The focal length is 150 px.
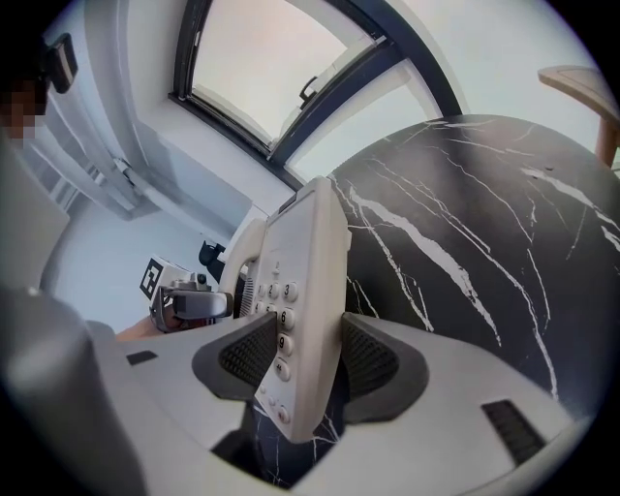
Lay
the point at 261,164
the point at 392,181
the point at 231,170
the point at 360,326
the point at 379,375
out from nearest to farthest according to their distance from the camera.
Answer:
the point at 379,375
the point at 360,326
the point at 392,181
the point at 231,170
the point at 261,164

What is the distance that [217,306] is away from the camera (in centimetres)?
11.3

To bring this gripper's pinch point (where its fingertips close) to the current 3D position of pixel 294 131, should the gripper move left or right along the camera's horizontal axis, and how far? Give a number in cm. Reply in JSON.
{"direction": "left", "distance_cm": 7.4}

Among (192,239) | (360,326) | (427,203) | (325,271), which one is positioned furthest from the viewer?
(192,239)

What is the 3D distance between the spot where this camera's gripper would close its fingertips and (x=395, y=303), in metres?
0.09

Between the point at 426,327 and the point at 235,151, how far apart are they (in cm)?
107.9

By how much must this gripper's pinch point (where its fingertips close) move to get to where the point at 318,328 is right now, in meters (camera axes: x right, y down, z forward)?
(0.011, -0.004, -0.027)

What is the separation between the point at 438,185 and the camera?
5.39 inches

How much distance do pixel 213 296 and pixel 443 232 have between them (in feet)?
0.73

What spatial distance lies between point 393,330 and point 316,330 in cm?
4.3

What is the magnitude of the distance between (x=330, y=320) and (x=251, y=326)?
0.05 metres

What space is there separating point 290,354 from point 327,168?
0.93 meters

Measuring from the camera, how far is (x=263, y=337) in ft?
0.25

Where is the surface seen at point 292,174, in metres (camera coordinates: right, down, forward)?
(-0.128, -0.484, 0.939)

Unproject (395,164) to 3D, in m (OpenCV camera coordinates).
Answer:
(0.150, -0.144, 0.219)

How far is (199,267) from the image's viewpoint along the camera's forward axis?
1379 mm

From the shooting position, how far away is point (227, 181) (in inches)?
28.17

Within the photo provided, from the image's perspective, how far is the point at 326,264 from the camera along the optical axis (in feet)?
0.31

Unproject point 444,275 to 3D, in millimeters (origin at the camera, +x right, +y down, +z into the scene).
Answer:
(112, 25, 97)

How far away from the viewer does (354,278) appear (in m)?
0.17

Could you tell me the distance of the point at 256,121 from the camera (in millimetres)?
688

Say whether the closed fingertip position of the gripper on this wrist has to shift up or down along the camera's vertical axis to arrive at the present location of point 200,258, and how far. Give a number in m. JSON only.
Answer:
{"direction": "down", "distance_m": 0.083}

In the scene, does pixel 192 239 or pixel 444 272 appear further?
pixel 192 239

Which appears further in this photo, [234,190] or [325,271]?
[234,190]

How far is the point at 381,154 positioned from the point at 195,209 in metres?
1.50

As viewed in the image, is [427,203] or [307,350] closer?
[307,350]

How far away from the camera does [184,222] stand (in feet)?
3.50
